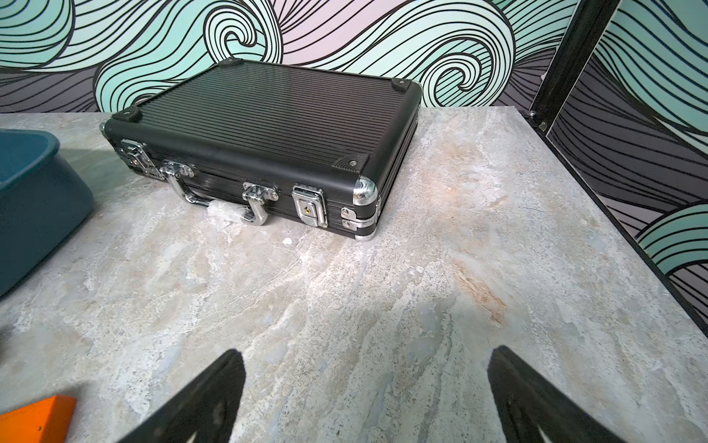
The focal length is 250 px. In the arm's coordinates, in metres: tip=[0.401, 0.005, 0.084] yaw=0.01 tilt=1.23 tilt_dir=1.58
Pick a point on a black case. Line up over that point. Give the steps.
Black case: pixel (260, 134)
Where the gripper would land: (356, 404)
Gap right in the picture ≈ -0.096 m
Gap up in the picture ≈ 0.192 m
Picture right, in the arm's axes = (cos(yaw), sin(yaw)) = (cos(0.01), sin(0.01)) = (1.000, 0.010)
Picture up, in the arm's axes = (-sin(yaw), cos(yaw)) = (-0.010, 1.000)
Move = gap right * picture right + gap up * picture up = -0.096 * (1.000, 0.010) + 0.192 * (-0.010, 1.000) = (-0.098, 0.191) m
Goal = tip + move = (0.401, 0.005) + (-0.098, 0.191) = (0.303, 0.196) m
Distance to move = sqrt((-0.098)^2 + 0.191^2) = 0.215 m
Lined up before the move (within 0.02 m)? 0.215 >= 0.02, so no
